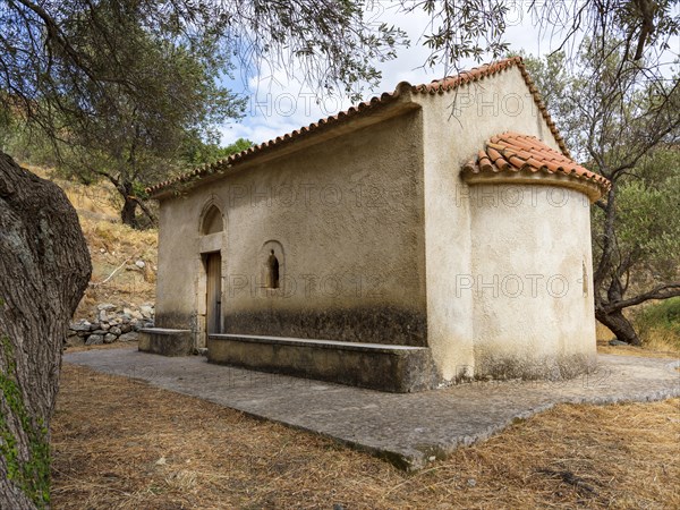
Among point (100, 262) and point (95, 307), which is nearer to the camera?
point (95, 307)

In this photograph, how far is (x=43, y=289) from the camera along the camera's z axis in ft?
9.17

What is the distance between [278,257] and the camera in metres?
8.42

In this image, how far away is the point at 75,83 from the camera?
582 centimetres

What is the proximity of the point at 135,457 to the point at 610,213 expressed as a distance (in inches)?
465

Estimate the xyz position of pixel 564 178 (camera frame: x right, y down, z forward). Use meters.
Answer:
(3.11, -1.06, 6.66)

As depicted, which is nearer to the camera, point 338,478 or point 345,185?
point 338,478

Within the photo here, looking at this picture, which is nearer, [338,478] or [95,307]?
[338,478]

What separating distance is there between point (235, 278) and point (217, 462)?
5997mm

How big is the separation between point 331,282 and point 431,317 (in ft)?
6.01

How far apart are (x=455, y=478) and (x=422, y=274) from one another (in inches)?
119

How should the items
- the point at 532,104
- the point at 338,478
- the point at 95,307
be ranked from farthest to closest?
the point at 95,307, the point at 532,104, the point at 338,478

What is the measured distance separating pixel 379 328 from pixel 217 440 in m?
2.96

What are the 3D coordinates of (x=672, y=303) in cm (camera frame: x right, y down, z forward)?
(1066, 154, 1547)

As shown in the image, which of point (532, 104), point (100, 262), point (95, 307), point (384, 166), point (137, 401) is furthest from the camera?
point (100, 262)

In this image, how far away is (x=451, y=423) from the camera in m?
4.24

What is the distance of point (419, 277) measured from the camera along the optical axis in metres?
6.09

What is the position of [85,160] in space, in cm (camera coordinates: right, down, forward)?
(-386, -144, 733)

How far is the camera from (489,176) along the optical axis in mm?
6527

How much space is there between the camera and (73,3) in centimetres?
566

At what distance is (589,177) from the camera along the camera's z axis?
22.3 feet

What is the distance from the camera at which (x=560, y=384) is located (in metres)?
6.17

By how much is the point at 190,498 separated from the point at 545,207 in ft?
18.7
